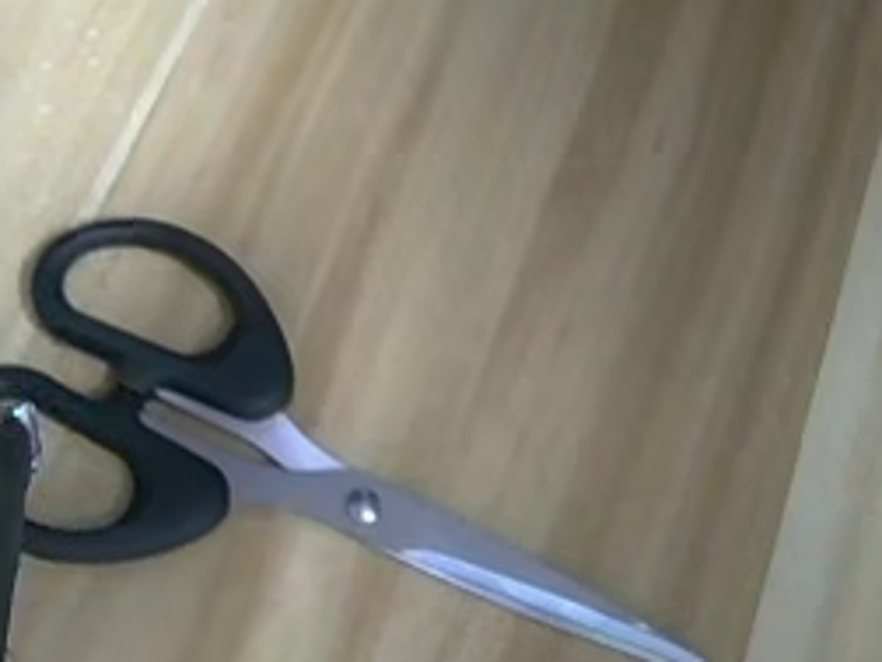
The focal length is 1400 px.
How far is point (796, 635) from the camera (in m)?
0.24
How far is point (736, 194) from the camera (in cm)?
27.4
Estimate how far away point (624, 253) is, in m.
0.27
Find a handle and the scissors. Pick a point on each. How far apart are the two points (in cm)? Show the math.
Handle: pixel (243, 376), depth ≈ 25.0 cm
Scissors: pixel (166, 404), depth ≈ 25.3 cm
Difference in the image plane ≈ 1.5 cm
Depth difference = 25.3 − 25.0 = 0.3 cm
Total distance = √(difference in the image plane² + depth difference²) = √(1.5² + 0.3²) = 1.5 cm
